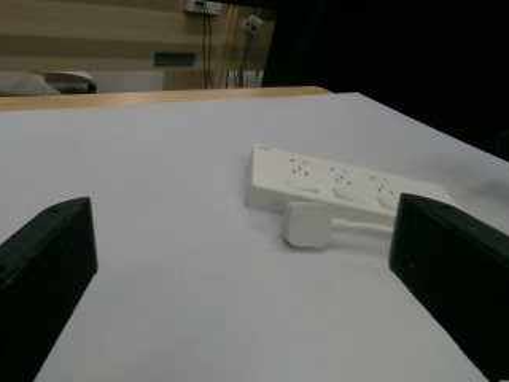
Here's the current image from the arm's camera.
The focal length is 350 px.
The plug at [306, 223] is approximately 0.039 m in width.
The plug at [306, 223] lies at roughly 0.278 m from the camera.
